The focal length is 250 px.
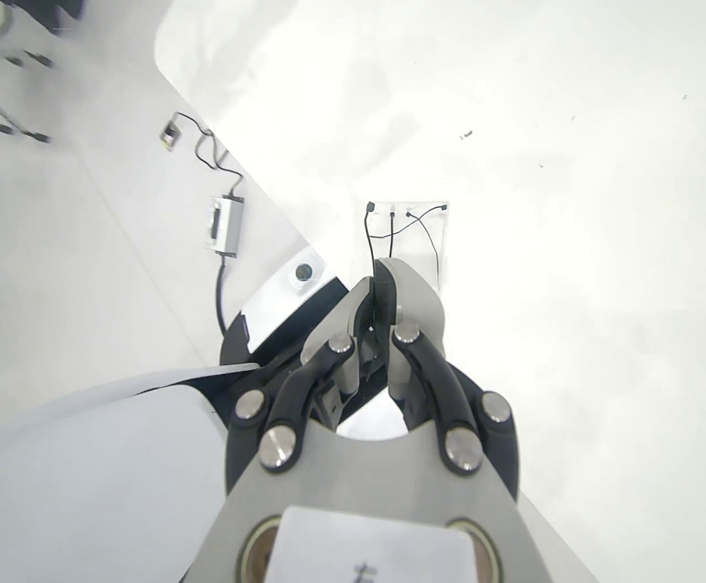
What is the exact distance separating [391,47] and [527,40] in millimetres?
137

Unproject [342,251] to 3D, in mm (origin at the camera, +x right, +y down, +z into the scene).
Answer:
(-38, -26, 297)

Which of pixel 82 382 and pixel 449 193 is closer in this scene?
pixel 449 193

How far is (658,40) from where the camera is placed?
0.674 feet

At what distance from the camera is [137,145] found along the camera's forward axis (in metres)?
1.40

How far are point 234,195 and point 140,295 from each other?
0.83m

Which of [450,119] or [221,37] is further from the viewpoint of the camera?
[221,37]

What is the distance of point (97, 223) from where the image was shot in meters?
1.51

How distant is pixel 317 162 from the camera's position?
0.31 m

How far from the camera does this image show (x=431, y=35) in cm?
26.3

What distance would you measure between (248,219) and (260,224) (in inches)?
2.92

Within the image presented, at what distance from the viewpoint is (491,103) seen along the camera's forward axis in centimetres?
24.7

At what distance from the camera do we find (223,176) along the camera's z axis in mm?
1210

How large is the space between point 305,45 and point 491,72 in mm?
228

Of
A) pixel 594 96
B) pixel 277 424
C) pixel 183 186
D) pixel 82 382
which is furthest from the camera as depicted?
pixel 82 382

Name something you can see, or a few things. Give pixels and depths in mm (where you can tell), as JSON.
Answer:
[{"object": "small clear sheet", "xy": [444, 220]}, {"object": "grey power adapter", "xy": [223, 227], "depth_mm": 1127}]

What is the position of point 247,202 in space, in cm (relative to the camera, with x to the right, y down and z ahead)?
(-61.7, -34.3, 119.2)

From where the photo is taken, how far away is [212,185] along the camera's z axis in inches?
48.53
